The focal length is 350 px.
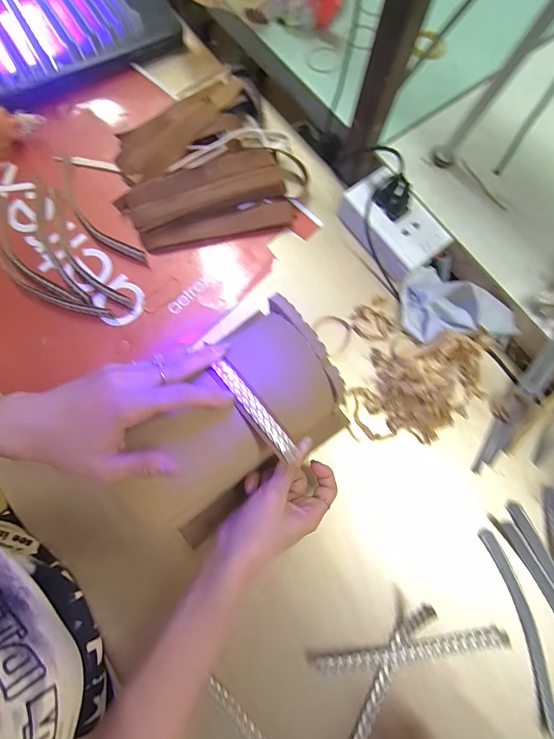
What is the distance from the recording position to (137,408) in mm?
240

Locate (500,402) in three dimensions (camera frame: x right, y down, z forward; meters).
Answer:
(0.255, 0.038, 0.396)

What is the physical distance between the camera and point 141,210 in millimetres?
407

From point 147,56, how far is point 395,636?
2.523 ft

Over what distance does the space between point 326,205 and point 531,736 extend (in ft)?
1.948

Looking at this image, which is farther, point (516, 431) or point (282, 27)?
point (282, 27)

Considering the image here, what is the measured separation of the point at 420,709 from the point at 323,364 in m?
0.341

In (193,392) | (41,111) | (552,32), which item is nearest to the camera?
(193,392)

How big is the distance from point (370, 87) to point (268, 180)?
0.445ft

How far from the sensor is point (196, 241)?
420 mm

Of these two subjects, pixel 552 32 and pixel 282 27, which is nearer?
pixel 552 32

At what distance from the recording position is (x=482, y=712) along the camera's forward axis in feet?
1.080

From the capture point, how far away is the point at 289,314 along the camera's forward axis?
0.977ft

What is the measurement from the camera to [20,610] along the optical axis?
20.9cm

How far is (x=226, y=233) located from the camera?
1.388 ft

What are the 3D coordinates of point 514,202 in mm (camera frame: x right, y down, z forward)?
(286, -201, 417)

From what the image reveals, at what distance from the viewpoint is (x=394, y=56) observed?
0.305 metres

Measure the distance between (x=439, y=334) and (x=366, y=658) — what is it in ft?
1.105

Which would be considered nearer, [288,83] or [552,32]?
[552,32]

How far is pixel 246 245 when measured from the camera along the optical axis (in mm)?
425

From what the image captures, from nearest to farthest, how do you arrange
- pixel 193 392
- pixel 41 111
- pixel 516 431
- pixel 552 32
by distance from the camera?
pixel 193 392, pixel 552 32, pixel 516 431, pixel 41 111

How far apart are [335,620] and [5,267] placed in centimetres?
52.0

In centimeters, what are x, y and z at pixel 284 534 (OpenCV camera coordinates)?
(0.6, 13.7, 28.8)
